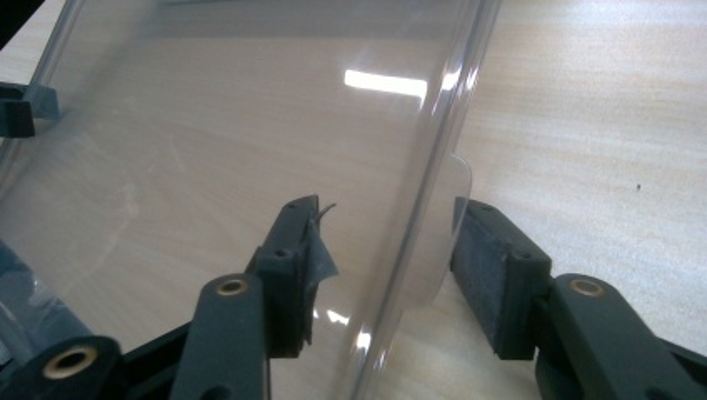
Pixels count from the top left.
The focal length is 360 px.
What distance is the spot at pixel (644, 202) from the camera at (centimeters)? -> Roughly 10.3 cm from the viewpoint.
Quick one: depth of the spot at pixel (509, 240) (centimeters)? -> The depth is 7.4 cm.
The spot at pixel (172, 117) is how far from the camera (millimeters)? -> The camera is 214 mm from the spot at pixel (172, 117).
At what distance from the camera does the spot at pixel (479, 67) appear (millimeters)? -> The depth is 138 mm.
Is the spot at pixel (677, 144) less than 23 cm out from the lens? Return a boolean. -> True
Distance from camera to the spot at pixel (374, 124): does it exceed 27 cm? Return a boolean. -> False
